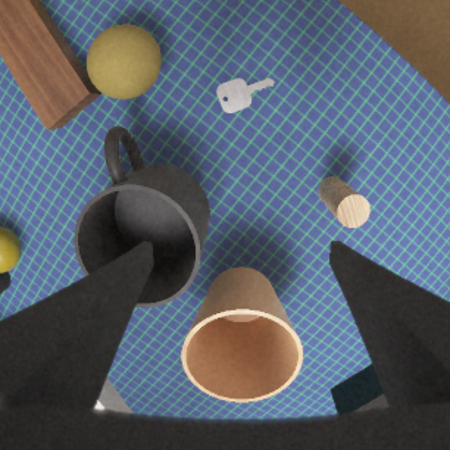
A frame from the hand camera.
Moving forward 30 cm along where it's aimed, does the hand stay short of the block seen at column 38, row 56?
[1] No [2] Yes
1
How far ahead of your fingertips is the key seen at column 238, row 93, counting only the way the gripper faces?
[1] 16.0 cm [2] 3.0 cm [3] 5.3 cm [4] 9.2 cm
1
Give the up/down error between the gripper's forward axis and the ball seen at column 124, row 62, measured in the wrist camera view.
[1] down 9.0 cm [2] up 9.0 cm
2
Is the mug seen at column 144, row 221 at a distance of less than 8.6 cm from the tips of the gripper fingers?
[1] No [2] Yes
1
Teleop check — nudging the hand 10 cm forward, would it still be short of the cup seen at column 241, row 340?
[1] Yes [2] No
1
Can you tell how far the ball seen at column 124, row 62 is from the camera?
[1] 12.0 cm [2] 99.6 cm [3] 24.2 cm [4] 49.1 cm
3
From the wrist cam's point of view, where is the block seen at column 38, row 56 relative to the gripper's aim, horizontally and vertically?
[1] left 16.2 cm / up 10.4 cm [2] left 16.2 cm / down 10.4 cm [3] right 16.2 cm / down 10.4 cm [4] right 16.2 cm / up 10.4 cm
1
